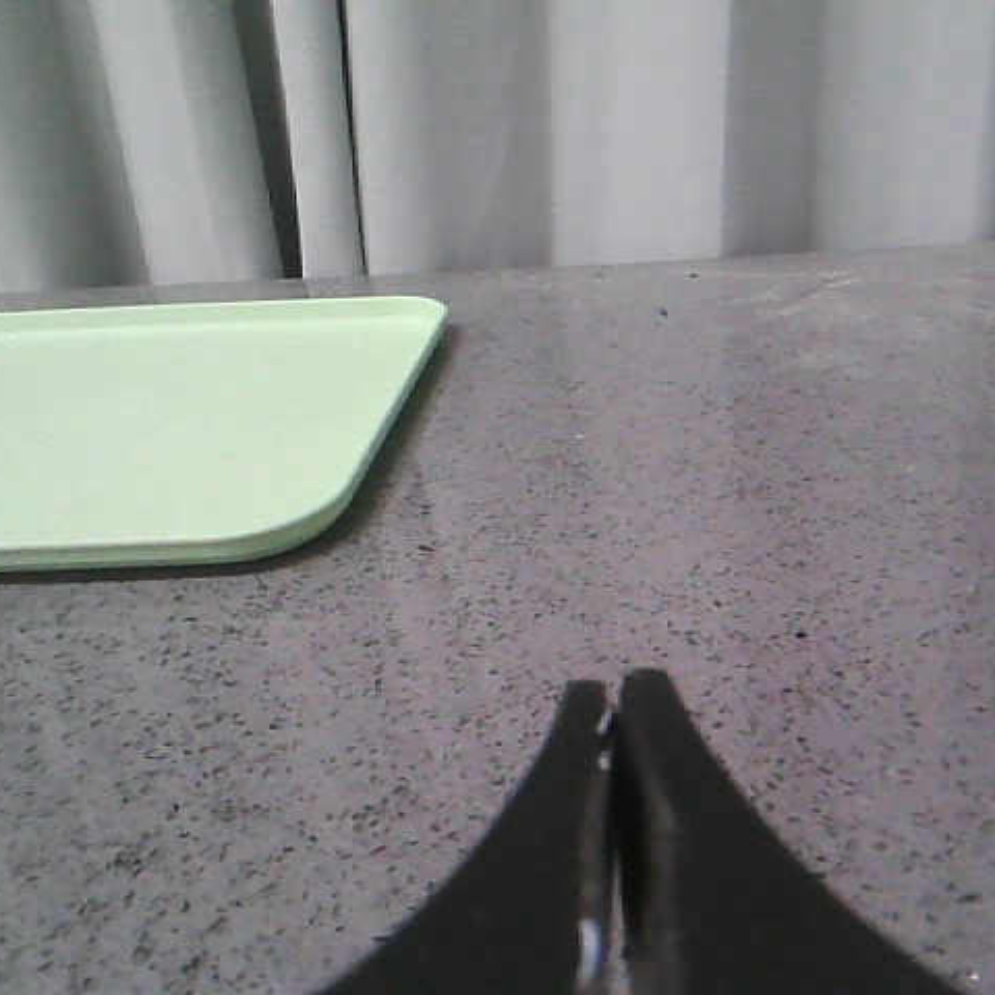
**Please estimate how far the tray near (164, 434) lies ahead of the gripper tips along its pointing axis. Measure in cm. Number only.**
29.9

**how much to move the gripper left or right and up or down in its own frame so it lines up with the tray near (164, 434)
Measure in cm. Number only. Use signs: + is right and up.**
(-18.7, -6.1)

